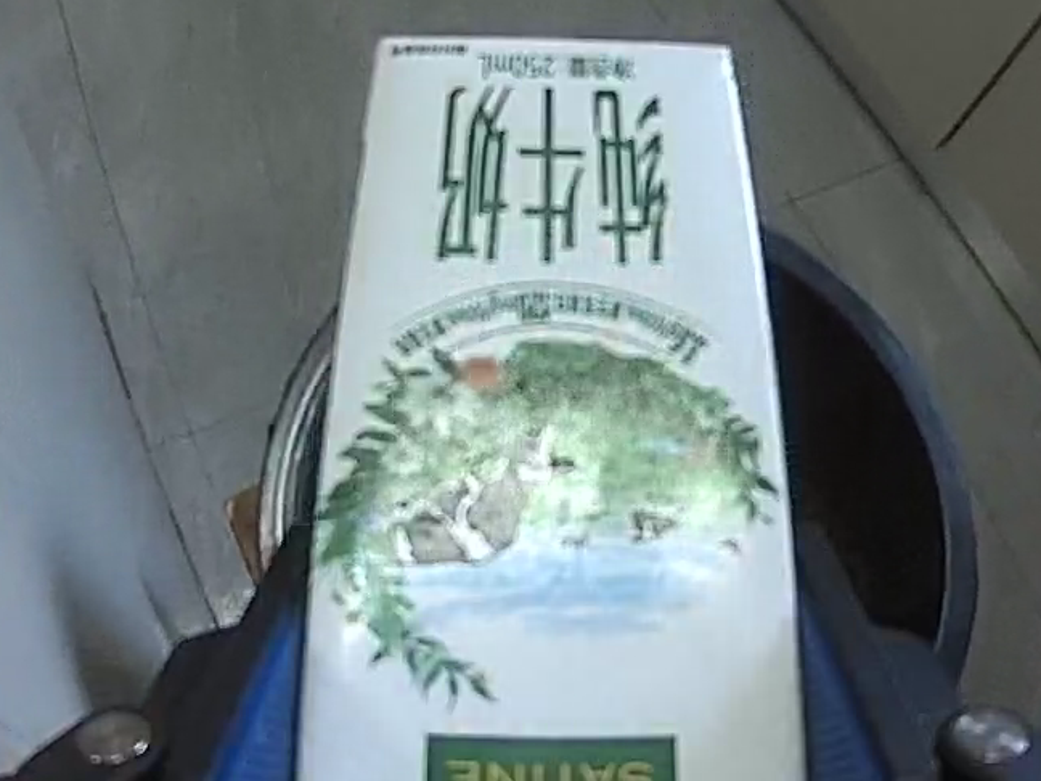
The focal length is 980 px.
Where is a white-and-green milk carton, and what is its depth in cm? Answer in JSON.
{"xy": [551, 736], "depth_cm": 8.9}
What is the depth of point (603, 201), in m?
0.119
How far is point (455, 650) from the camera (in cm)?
9.3
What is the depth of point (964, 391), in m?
1.151
